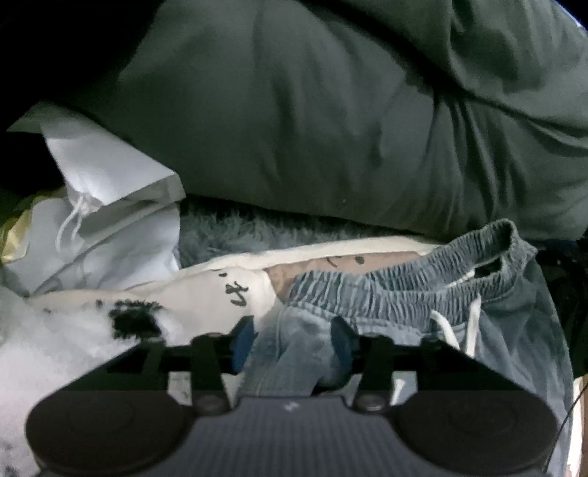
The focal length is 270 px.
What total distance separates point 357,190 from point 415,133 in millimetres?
76

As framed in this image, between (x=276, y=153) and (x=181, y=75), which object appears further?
(x=276, y=153)

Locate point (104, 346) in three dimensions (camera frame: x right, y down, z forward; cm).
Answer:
(-12.2, 5.6, 13.9)

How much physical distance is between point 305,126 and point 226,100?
6.0 cm

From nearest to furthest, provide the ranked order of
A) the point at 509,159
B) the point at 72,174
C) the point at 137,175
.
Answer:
the point at 72,174 → the point at 137,175 → the point at 509,159

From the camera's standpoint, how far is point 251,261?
241 mm

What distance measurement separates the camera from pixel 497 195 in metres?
0.254

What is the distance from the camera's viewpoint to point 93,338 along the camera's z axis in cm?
14.0

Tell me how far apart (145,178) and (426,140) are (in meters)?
0.235

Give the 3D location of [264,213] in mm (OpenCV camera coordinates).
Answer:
(-29, -48, 276)

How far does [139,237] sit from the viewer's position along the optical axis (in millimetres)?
213

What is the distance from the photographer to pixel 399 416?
0.052m

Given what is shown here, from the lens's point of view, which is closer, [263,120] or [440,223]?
[263,120]

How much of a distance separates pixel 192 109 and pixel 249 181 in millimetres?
80

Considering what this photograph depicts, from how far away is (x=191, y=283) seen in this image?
0.197 metres

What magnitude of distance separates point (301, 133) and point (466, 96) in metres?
0.165

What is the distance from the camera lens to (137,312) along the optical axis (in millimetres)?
160

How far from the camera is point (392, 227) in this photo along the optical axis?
0.304 m

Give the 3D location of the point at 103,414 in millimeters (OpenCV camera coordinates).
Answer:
(-46, 37, 46)

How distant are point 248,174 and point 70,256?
6.34 inches

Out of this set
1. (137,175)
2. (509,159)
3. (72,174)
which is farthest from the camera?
(509,159)

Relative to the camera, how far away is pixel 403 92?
0.583 feet

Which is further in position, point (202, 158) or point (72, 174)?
point (202, 158)
